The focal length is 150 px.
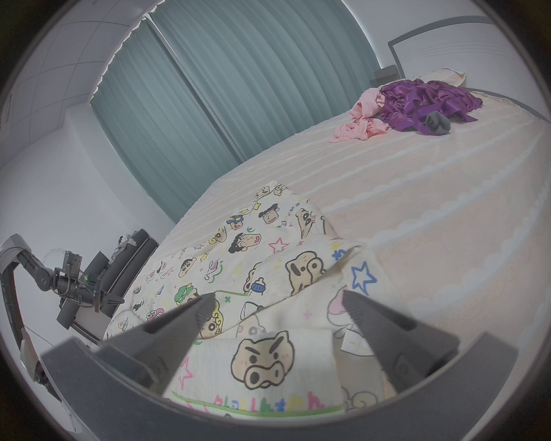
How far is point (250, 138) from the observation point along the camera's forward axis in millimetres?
1429

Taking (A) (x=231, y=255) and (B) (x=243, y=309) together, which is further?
(A) (x=231, y=255)

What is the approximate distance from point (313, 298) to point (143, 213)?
2505 millimetres

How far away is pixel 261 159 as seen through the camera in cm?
87.0

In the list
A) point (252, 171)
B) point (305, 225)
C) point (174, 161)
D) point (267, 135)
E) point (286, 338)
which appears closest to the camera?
point (286, 338)

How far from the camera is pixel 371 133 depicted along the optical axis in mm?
324

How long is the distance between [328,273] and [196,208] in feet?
2.88

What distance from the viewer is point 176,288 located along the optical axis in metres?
0.25

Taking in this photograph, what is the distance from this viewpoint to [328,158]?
0.35m

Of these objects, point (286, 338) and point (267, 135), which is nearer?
point (286, 338)

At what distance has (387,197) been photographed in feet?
0.54

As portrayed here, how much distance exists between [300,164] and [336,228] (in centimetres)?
30.4

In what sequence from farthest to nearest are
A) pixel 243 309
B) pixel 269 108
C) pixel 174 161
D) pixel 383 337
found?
pixel 174 161 → pixel 269 108 → pixel 243 309 → pixel 383 337

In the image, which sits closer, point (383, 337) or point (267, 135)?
point (383, 337)

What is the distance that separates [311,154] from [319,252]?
396mm

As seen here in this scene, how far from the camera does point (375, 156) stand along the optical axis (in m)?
0.25

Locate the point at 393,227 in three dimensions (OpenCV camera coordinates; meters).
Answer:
(0.124, 0.007, 0.131)

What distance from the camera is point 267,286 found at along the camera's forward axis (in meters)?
0.15

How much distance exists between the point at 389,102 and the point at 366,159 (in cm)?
27.8

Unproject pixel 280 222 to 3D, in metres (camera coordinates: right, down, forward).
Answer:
(0.009, 0.004, 0.237)

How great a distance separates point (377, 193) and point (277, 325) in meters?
0.20

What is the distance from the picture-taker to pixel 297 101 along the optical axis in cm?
118.4

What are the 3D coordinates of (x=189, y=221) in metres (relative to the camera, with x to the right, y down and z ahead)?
(-0.400, 0.005, 0.639)
